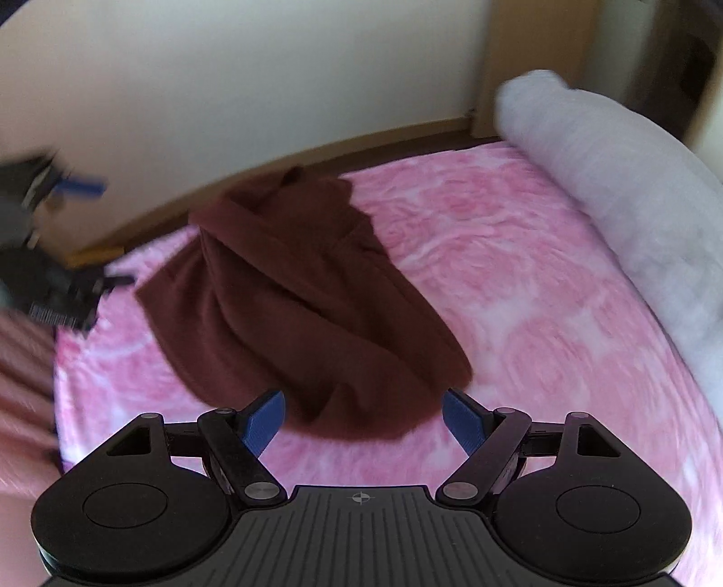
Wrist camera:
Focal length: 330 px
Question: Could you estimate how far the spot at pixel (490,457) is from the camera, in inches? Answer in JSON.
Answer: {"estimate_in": 2.7}

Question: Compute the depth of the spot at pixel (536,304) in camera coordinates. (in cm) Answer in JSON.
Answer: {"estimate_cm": 36.7}

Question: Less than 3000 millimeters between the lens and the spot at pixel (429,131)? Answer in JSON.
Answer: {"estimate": true}

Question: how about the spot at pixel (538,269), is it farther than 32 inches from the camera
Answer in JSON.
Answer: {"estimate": false}

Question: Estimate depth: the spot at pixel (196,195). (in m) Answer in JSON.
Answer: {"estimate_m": 1.158}

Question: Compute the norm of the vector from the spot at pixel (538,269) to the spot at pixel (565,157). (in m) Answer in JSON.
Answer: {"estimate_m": 0.203}

